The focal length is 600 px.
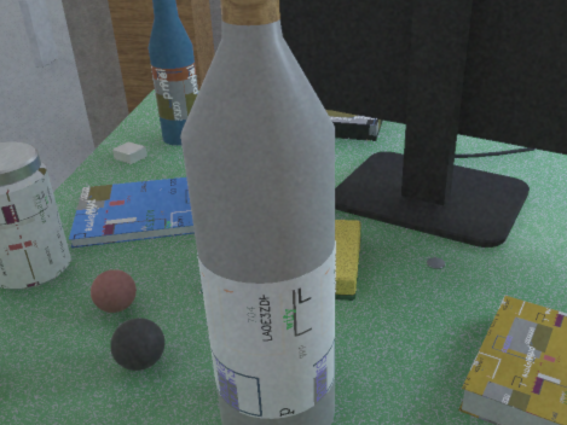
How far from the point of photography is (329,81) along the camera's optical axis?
0.74 meters

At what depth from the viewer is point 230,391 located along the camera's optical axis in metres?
0.41

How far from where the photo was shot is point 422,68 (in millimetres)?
645

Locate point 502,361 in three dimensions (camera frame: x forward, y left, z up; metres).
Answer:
(0.464, -0.173, -0.118)

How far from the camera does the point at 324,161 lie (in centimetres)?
33.6

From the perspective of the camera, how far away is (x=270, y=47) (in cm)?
31.5

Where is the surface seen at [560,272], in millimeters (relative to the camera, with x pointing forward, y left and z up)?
(600, -286, -62)

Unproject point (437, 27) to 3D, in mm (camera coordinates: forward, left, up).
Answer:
(616, -159, 192)

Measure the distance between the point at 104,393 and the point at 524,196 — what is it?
517mm

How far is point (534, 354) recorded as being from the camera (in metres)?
0.47

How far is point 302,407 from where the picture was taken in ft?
1.36

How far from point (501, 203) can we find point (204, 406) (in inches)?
16.82

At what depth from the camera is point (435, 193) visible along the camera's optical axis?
2.316ft

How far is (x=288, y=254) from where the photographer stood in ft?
1.14
